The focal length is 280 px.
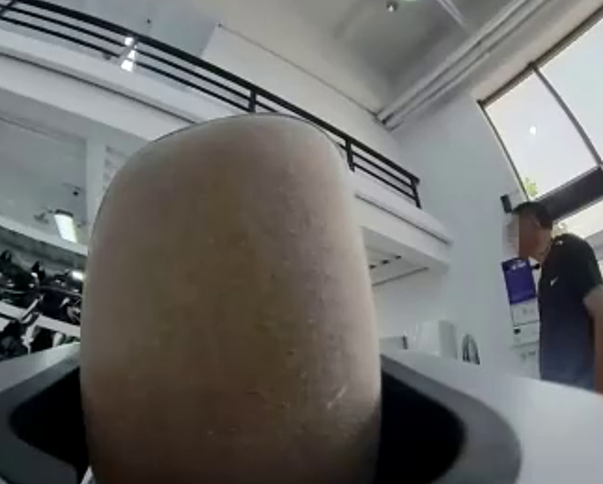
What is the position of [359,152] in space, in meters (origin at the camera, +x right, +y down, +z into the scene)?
(0.738, -1.079, 3.421)

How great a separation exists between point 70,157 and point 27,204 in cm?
151.3

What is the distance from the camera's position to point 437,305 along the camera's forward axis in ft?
10.800

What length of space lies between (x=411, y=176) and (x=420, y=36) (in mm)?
2347

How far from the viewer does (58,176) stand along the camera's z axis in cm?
205.1

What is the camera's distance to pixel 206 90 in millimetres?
2133

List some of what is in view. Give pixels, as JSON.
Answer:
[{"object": "case", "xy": [223, 357]}]

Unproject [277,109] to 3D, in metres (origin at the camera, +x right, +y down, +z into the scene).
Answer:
(-0.211, -1.373, 2.740)

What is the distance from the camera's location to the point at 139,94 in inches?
57.16

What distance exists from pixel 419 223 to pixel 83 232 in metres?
3.964

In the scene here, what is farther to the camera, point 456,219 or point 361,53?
point 361,53

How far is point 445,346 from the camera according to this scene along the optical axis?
9.488ft

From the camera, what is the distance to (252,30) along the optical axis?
3.058 metres

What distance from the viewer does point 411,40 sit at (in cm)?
390.2

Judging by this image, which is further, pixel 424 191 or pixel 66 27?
pixel 424 191

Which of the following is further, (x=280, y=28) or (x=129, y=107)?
(x=280, y=28)

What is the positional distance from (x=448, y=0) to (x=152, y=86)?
3.829m

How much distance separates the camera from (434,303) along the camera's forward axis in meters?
3.331
